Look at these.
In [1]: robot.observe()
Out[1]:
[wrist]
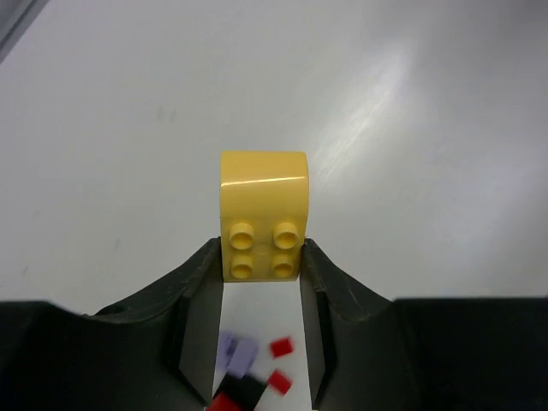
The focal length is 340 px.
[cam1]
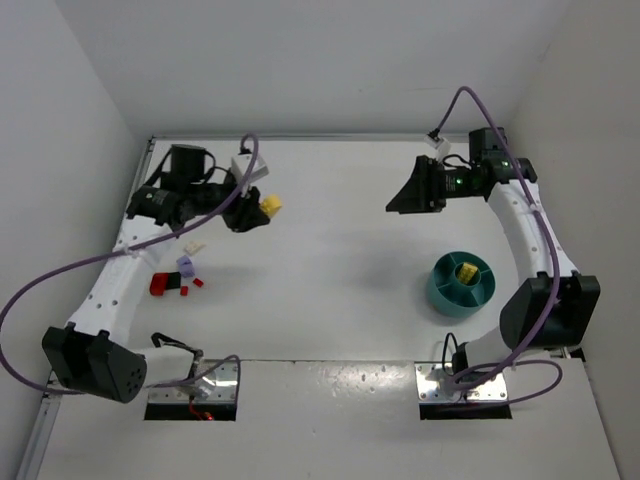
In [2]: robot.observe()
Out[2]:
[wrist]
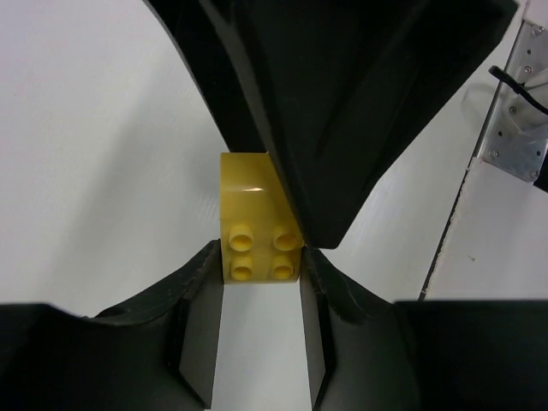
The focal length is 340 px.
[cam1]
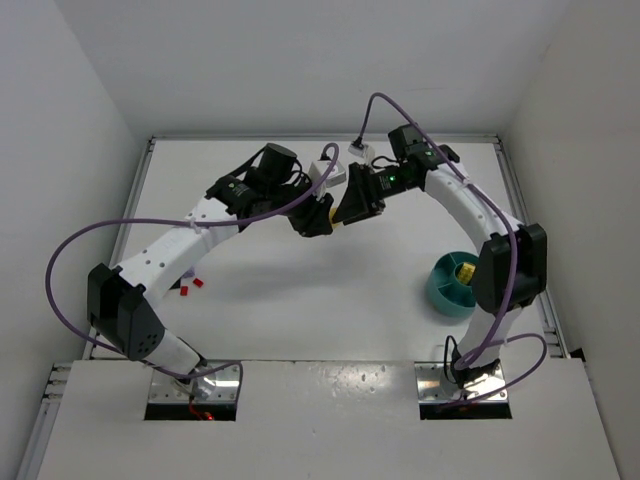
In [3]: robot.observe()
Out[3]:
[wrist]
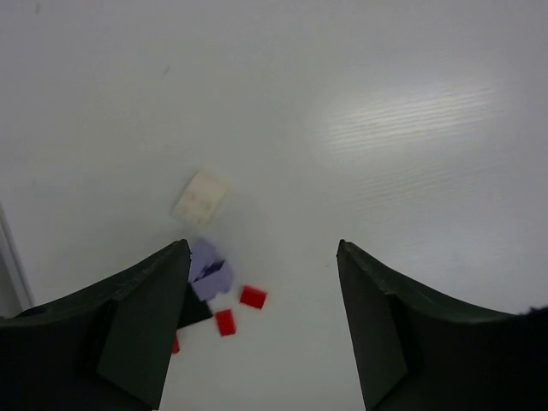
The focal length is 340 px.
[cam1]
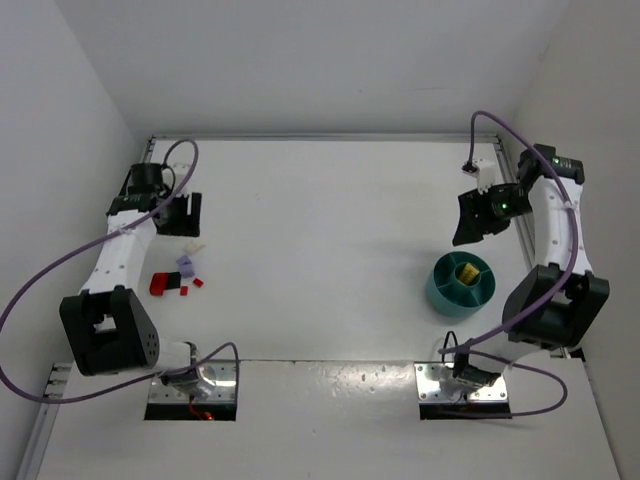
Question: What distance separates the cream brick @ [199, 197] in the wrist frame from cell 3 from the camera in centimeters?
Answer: 31.5 centimeters.

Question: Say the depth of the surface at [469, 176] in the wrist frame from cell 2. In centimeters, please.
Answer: 41.6 centimeters.

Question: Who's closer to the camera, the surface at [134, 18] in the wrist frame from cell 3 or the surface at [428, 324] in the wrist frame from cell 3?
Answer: The surface at [428, 324] in the wrist frame from cell 3.

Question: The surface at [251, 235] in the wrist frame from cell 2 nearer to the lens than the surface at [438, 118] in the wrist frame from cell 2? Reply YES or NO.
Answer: YES.

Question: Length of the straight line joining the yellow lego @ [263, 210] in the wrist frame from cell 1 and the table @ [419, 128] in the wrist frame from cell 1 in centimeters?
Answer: 32.6 centimeters.

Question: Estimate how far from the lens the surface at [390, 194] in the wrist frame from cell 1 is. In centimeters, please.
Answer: 38.1 centimeters.

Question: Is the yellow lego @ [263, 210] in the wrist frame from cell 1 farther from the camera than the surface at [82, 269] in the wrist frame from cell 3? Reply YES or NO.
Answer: NO.

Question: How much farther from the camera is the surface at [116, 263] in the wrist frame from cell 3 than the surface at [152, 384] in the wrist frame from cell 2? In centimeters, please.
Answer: 27.1 centimeters.

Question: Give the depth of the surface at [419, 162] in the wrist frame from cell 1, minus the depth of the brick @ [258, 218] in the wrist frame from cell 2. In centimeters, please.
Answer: 26.2 centimeters.

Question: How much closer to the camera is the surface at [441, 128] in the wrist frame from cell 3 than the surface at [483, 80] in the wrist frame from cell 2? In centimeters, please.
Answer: 11.6 centimeters.

